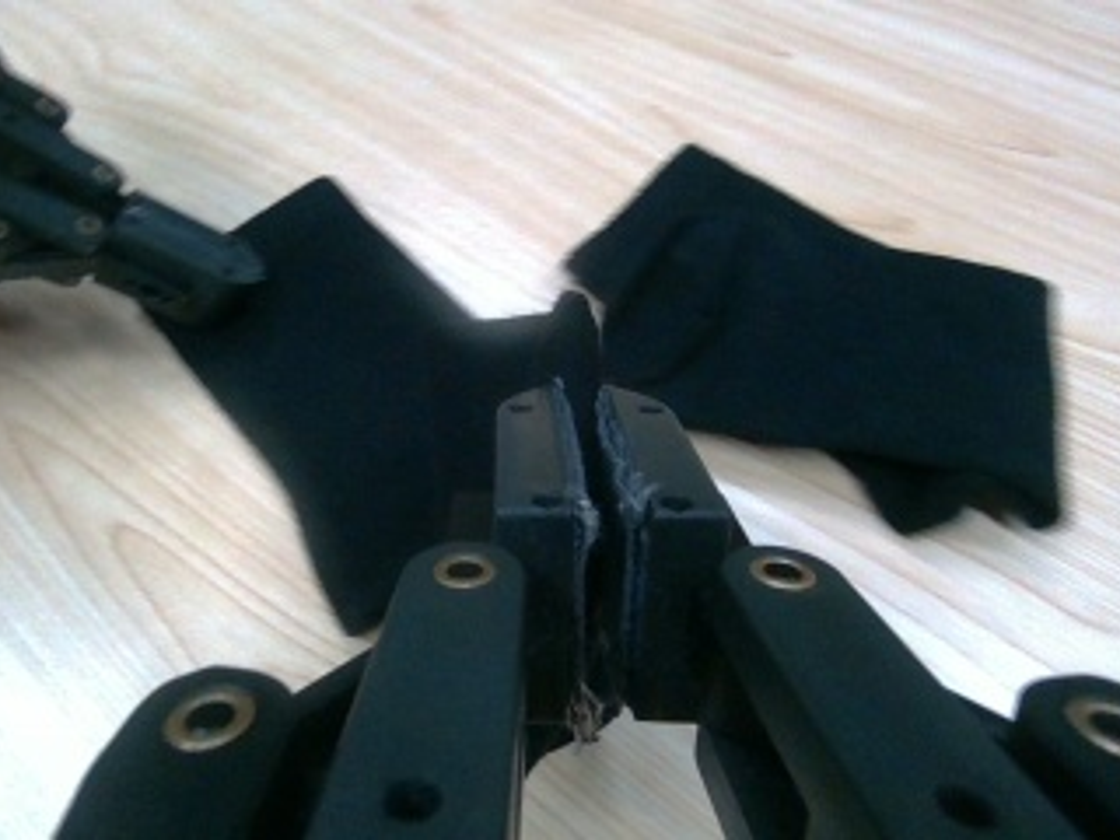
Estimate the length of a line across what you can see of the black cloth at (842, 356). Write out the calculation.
Real size ≈ 13.3 cm
Edge pixels: (575, 253), (1051, 438)
Size in pixels = √((1051 - 575)² + (438 - 253)²) = 511 px
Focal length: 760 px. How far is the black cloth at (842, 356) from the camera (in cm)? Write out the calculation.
Distance = focal length × real size / size in pixels = 760 × 13.3 / 511 = 19.8 cm
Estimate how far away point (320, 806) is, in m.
0.047
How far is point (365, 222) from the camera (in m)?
0.246
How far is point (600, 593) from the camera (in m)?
0.088
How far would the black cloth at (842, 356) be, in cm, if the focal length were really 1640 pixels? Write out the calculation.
Distance = focal length × real size / size in pixels = 1640 × 13.3 / 511 = 42.7 cm
